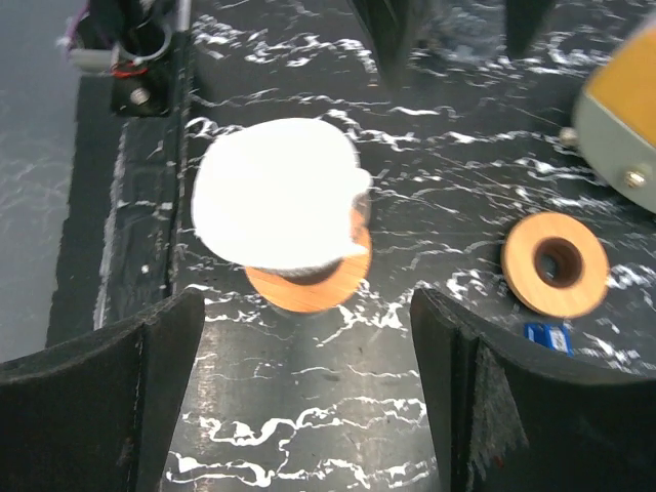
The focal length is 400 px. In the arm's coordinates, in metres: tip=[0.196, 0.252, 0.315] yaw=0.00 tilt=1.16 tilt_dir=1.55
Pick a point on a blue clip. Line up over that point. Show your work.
Blue clip: pixel (551, 337)
Spot straight below the gripper: (299, 341)
Gap right in the image: about 0.265 m
Gap up in the image: about -0.001 m
Image right, in the arm's axes = (cos(yaw), sin(yaw)) = (cos(0.00), sin(0.00)) = (1.000, 0.000)
Image up, in the arm's axes = (-sin(yaw), cos(yaw)) = (0.000, 1.000)
Move = gap right * image right + gap up * image up = 0.265 * (1.000, 0.000) + (-0.001) * (0.000, 1.000) = (0.265, -0.001) m
New position = tip + move = (0.196, 0.252) + (0.265, -0.001) = (0.461, 0.251) m
Length of the move = sqrt(0.265^2 + (-0.001)^2) = 0.265 m
Lined up before the move (within 0.02 m)? 0.265 >= 0.02, so no
